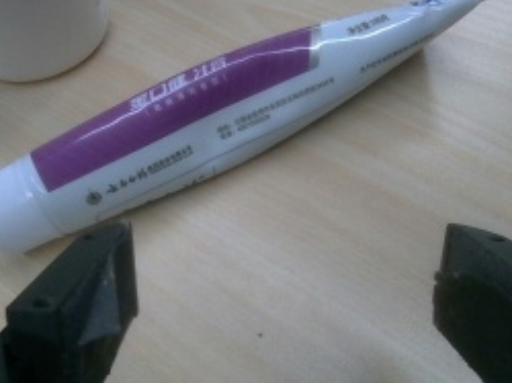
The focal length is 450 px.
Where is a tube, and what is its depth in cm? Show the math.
Location: (211, 117)
Edges: (213, 61), (259, 152)
Apparent size = √((259 − 213)² + (152 − 61)²) = 102 px
Physical size ≈ 3.6 cm
Distance from the camera = focal length × physical size ÷ apparent size = 450 × 3.6 ÷ 102 = 15.9 cm
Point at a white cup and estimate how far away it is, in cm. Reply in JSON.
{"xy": [23, 19], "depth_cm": 18.0}
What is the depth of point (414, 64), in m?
0.194
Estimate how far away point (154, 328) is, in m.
0.140
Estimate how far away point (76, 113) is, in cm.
19.4
